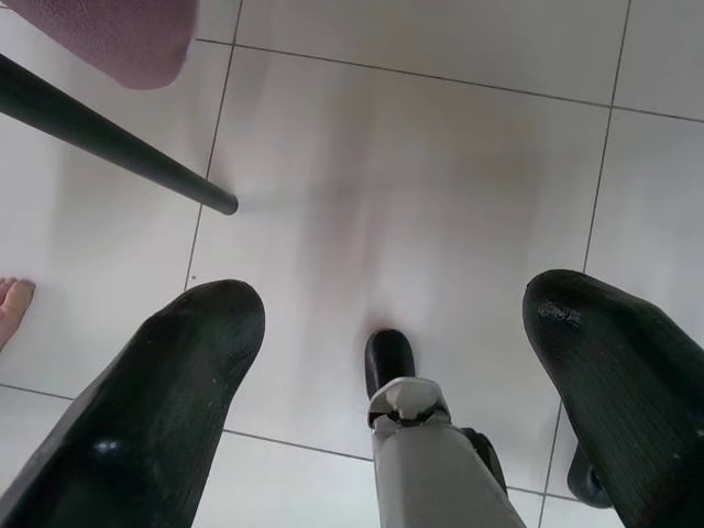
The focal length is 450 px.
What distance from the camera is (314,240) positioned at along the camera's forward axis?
2.261 ft

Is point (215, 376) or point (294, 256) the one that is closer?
point (215, 376)

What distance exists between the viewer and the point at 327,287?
0.685 m

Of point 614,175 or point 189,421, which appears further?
point 614,175

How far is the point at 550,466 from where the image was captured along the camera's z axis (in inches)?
25.68

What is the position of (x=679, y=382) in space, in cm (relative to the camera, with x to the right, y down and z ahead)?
(4.4, 1.7, 6.1)

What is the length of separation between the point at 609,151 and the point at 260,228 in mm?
540

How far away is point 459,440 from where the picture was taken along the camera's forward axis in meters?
0.277

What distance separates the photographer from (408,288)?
67.8cm

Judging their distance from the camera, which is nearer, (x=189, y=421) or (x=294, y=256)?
(x=189, y=421)

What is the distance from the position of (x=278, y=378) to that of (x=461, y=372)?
0.276m

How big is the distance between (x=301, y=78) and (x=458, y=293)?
16.29 inches

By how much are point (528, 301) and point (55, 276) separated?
79.6 centimetres

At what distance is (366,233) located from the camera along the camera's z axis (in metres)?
0.685

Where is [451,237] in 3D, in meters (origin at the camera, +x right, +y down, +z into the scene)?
(0.142, -0.037, 0.678)

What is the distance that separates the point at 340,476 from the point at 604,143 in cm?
63.9

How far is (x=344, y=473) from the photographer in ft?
2.203

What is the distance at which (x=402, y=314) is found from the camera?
677 millimetres

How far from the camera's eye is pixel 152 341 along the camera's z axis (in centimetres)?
6.8

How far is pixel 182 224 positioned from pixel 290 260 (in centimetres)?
18.2

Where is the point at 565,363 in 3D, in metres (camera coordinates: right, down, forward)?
(0.041, 0.020, 0.088)
